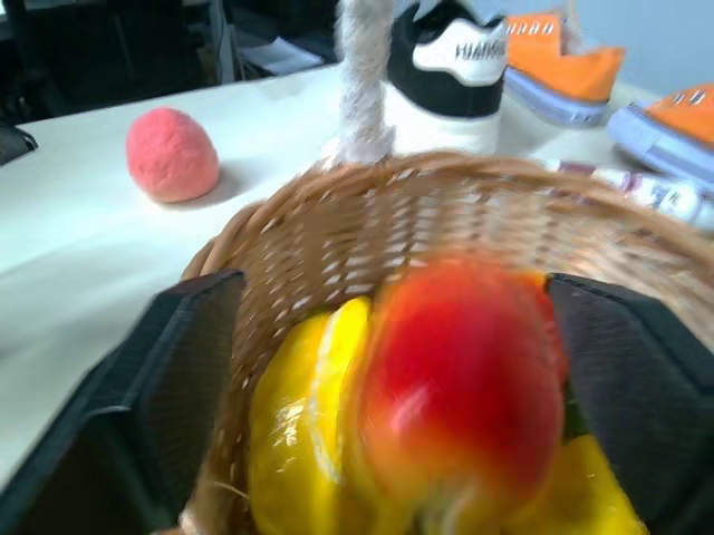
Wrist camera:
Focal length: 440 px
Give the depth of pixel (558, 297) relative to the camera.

Close to 0.097 m.

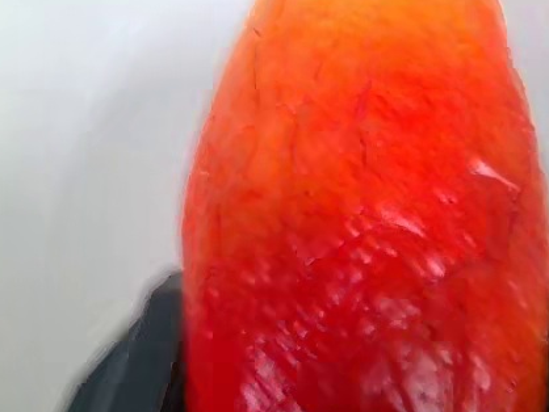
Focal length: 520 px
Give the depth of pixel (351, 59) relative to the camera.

Close to 0.063 m.

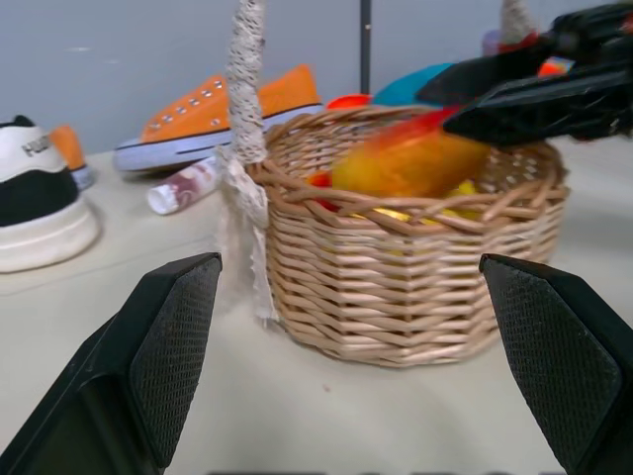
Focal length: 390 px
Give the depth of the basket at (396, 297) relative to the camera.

Close to 0.189 m.

